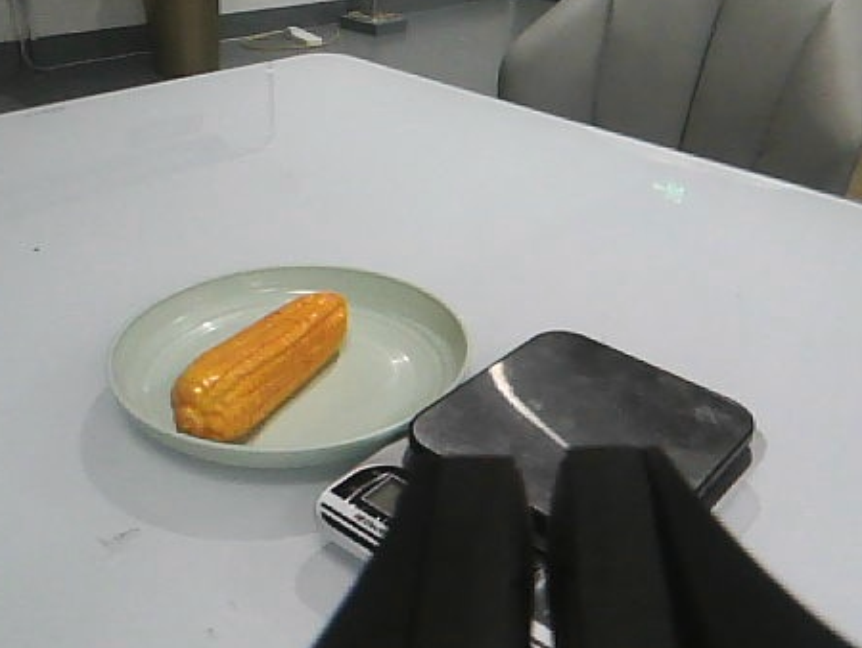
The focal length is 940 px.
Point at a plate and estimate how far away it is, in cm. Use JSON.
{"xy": [399, 363], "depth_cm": 56.6}
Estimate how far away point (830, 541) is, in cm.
46.7
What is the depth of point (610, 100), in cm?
129.1
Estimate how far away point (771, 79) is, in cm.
117.9
